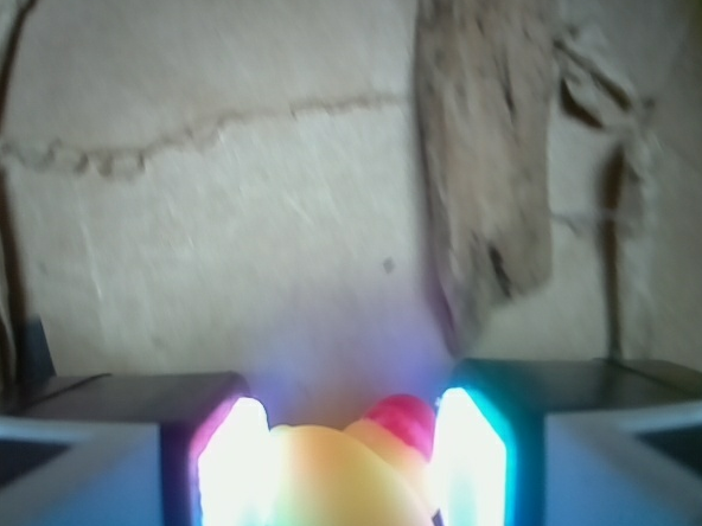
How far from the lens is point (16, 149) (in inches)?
2.91

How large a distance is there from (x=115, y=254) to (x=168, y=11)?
2.06 inches

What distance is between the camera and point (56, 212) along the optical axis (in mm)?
73

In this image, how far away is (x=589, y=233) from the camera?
74 mm

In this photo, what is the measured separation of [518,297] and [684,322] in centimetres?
3.4

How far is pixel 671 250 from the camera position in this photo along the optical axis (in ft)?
0.243

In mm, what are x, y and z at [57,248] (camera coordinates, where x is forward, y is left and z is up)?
(72, 58, 3)

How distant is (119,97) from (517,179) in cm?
7.8

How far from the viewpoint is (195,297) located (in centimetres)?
7.2

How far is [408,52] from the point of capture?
7.7cm

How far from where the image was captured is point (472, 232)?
6.1 cm

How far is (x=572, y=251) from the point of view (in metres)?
0.074

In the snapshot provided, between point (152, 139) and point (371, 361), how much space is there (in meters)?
0.061

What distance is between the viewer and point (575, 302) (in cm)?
7.3

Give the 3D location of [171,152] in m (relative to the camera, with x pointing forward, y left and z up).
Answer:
(0.075, 0.035, 0.022)

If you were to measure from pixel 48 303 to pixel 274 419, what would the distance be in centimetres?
5.0

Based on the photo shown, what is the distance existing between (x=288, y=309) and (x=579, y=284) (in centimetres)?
5.5

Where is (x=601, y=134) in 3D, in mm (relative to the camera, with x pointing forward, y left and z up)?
(76, -50, 25)
